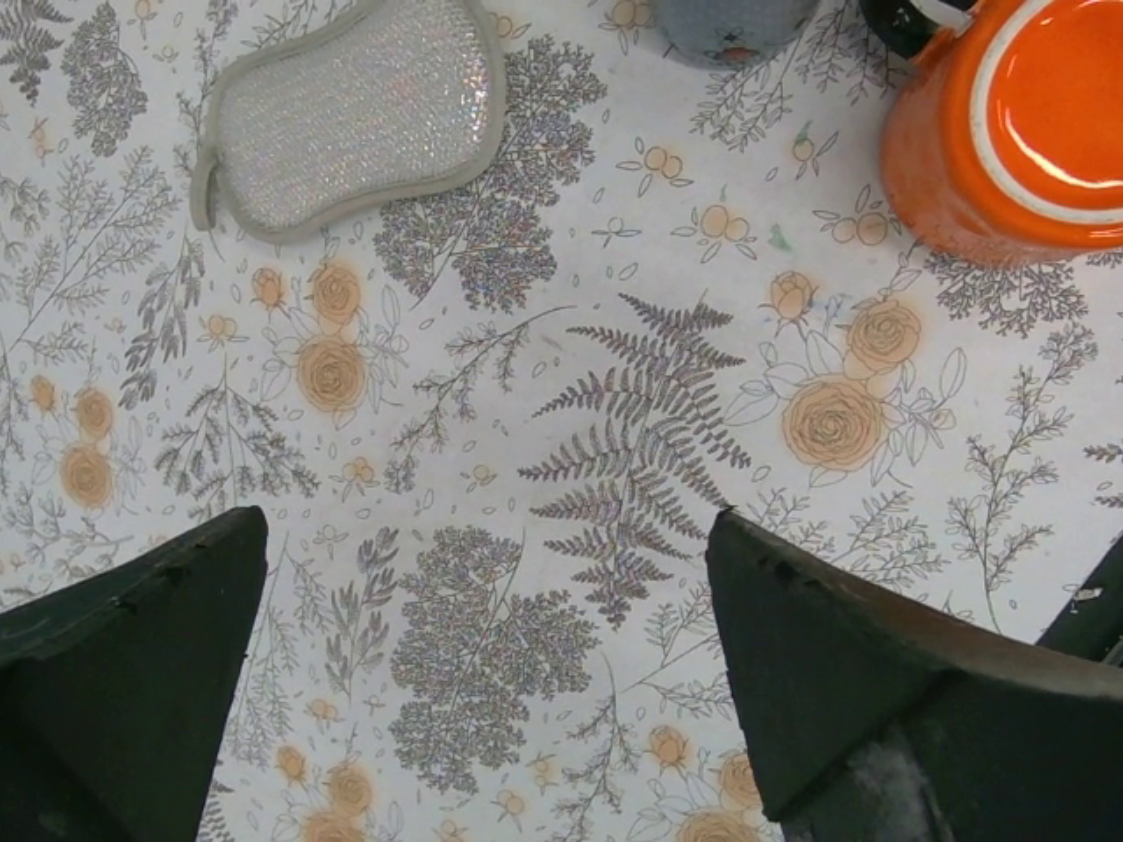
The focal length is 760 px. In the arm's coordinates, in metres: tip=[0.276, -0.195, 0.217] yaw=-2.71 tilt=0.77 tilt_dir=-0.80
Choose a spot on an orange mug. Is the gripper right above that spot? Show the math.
Orange mug: pixel (1058, 123)
Spot straight below the gripper: (625, 406)
Gap right in the image: about 0.129 m
Gap up in the image: about 0.095 m
Image right, in the arm's axes = (cos(yaw), sin(yaw)) = (cos(-2.71), sin(-2.71)) = (-0.908, -0.418)
Image up, in the arm's axes = (-sin(yaw), cos(yaw)) = (0.418, -0.908)
Move = gap right * image right + gap up * image up = 0.129 * (-0.908, -0.418) + 0.095 * (0.418, -0.908) = (-0.077, -0.140) m
Goal = tip + move = (0.276, -0.195) + (-0.077, -0.140) = (0.199, -0.335) m
Distance to move = sqrt((-0.077)^2 + (-0.140)^2) = 0.160 m
Lined up (within 0.02 m)? 0.160 >= 0.02, so no
